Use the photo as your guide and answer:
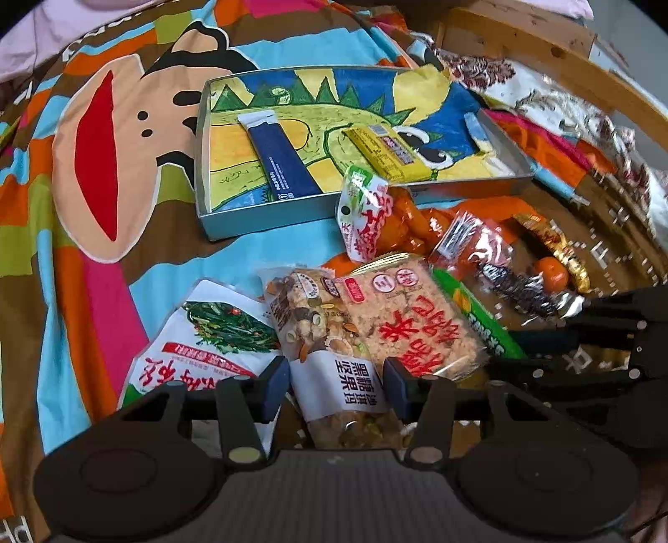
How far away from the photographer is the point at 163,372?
153 mm

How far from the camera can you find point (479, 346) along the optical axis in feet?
0.58

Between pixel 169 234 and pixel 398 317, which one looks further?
pixel 169 234

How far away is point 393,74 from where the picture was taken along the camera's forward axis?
1.235 feet

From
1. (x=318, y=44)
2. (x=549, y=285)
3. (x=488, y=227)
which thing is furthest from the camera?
(x=318, y=44)

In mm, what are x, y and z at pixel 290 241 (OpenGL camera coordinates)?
(-38, 41, -254)

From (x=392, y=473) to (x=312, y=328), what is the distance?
11.2 centimetres

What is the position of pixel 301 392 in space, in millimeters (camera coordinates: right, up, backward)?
(-17, -50, -146)

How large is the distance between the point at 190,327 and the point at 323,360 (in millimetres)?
95

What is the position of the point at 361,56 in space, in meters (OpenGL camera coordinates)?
(0.040, 0.379, -0.394)

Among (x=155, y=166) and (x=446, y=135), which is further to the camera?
(x=446, y=135)

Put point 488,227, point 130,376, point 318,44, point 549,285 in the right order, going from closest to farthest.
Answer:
point 130,376 < point 549,285 < point 488,227 < point 318,44

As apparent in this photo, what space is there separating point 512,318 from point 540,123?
346 millimetres

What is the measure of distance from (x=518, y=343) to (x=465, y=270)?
7.5 centimetres

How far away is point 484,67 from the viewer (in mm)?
399

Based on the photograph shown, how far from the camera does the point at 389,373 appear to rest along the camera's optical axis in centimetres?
13.1

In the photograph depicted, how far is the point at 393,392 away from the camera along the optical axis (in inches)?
4.79

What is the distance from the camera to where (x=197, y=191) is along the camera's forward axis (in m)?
0.23

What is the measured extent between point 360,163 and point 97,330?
0.940ft

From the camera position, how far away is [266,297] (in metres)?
0.19

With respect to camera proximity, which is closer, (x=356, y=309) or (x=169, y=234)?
(x=356, y=309)

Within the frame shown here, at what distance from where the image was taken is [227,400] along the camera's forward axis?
8.4cm

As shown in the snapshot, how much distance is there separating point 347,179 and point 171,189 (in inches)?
6.33
